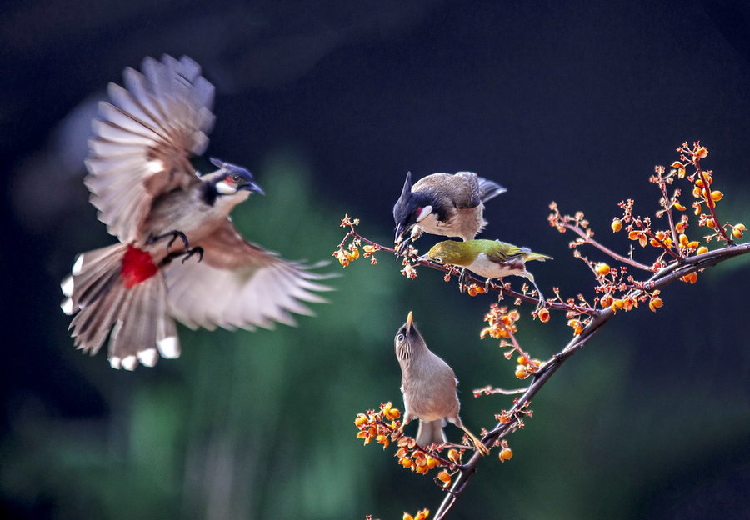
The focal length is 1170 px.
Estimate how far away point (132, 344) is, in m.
1.117
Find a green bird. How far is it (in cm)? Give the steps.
Position in the image: (487, 258)
Edge pixels: (430, 250), (550, 258)
Size in the image = sqrt((550 - 430)^2 + (258 - 250)^2) = 120 px
Real size: about 9.4 cm
Distance from the camera = focal length * real size / size in the image = 1170 * 9.4 / 120 = 91.7 cm
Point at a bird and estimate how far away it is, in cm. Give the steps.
Position in the image: (171, 227)
Edge pixels: (146, 57), (178, 355)
Size in the image = sqrt((178 - 146)^2 + (355 - 57)^2) = 300 px
Real size: about 27.6 cm
Distance from the camera = focal length * real size / size in the image = 1170 * 27.6 / 300 = 107.6 cm
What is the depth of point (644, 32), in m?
1.498
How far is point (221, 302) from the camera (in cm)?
115.2
